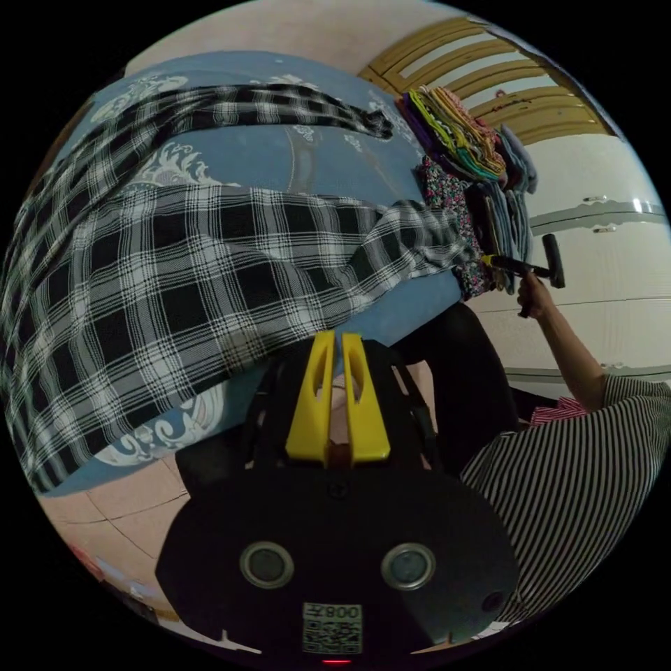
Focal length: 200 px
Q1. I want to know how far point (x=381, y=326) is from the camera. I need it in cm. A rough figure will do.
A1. approx. 34 cm

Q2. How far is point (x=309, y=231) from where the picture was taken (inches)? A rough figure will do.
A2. approx. 10 in

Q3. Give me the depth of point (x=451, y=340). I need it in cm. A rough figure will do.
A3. approx. 48 cm

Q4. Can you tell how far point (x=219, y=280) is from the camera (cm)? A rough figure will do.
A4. approx. 20 cm

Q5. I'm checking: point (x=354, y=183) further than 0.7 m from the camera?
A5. no

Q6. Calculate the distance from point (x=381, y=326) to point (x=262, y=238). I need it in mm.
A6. approx. 233 mm

